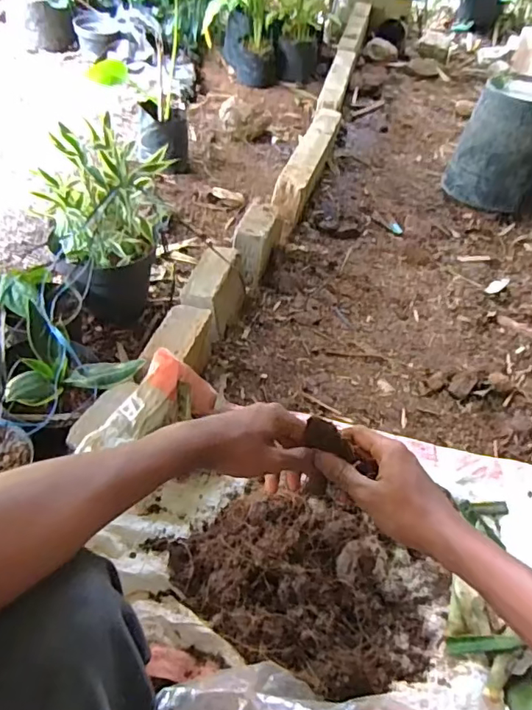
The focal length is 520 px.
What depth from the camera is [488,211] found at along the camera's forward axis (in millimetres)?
1763

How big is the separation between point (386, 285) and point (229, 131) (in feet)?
3.141

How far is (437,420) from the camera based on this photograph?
107.1cm

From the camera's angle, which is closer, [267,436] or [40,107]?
[267,436]

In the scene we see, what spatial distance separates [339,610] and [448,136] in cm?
199.8

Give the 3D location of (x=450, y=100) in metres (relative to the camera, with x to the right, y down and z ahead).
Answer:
(0.842, -1.149, 2.462)

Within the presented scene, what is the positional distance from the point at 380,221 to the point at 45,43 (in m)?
1.592

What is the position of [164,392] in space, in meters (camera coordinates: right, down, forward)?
(-0.165, 0.064, 0.851)

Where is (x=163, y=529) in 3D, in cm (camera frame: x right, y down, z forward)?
(-15.5, 26.7, 78.2)

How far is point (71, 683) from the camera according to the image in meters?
0.273

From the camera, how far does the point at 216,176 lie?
1.724 metres

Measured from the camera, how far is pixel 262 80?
233.3cm

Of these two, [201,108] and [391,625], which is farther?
[201,108]

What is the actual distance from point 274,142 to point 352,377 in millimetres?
1193

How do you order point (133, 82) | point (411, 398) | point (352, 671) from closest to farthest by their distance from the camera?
1. point (352, 671)
2. point (411, 398)
3. point (133, 82)

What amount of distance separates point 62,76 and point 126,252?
148.5 cm

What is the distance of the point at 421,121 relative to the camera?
7.342ft

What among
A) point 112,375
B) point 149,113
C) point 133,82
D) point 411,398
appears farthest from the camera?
point 133,82

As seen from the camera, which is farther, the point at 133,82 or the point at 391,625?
the point at 133,82

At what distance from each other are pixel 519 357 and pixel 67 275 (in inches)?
39.66

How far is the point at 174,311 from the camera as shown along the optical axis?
99.7 centimetres

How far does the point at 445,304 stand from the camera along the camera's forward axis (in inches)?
54.35

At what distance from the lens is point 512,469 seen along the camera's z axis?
98.8cm
